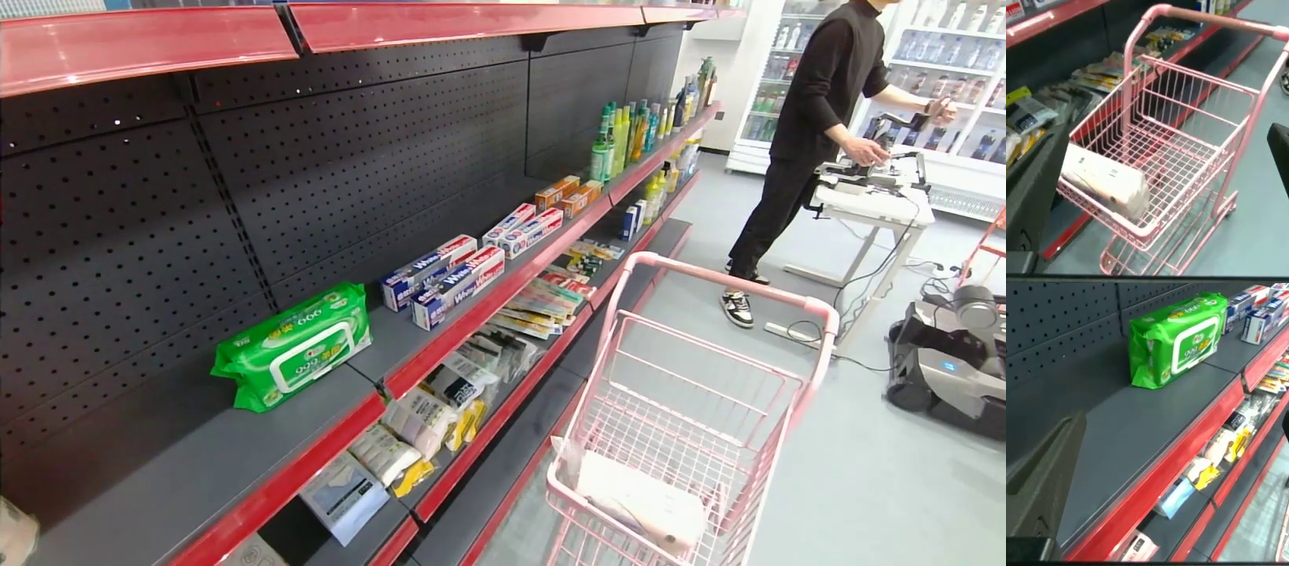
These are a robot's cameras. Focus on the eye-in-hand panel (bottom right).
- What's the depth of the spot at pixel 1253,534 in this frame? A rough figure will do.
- roughly 114 centimetres
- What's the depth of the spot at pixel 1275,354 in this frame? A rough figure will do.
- roughly 57 centimetres
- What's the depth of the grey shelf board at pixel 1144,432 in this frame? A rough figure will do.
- roughly 37 centimetres
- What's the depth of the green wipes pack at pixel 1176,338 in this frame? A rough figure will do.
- roughly 39 centimetres
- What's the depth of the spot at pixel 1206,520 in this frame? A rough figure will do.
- roughly 73 centimetres
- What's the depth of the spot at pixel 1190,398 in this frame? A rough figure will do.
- roughly 42 centimetres
